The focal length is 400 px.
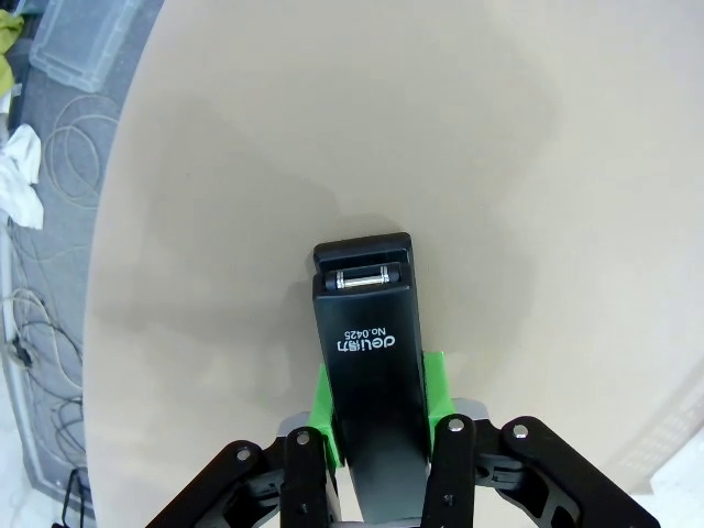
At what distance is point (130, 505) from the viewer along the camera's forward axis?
241 mm

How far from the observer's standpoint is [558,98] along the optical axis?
0.11 meters

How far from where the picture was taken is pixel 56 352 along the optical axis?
125.3cm

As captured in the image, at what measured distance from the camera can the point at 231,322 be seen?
0.502 feet

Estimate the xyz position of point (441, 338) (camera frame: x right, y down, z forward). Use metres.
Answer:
(0.036, 0.028, 0.159)

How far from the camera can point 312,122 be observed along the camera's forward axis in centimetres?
11.8

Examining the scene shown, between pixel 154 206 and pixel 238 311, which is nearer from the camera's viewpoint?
pixel 154 206

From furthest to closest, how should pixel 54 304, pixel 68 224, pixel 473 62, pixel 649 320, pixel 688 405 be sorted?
pixel 54 304, pixel 68 224, pixel 688 405, pixel 649 320, pixel 473 62

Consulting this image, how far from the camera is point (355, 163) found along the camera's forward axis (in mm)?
124

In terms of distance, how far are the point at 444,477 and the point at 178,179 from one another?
4.75 inches

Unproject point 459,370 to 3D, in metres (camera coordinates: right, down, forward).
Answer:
(0.046, 0.044, 0.168)

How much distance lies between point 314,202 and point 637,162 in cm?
12.4

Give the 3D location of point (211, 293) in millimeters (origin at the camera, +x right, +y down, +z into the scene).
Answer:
(-54, 9, 146)

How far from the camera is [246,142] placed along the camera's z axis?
0.12 m

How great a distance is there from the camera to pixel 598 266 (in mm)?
144

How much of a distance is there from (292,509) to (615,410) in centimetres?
20.8

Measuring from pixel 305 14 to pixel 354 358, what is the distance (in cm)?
10.2

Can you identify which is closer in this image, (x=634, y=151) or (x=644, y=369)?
(x=634, y=151)

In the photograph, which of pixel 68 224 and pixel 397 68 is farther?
pixel 68 224

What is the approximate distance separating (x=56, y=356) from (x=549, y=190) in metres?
1.74

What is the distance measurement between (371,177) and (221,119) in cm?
5.2

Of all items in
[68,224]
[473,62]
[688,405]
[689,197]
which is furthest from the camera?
[68,224]

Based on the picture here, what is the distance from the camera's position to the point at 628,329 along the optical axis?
16.2cm
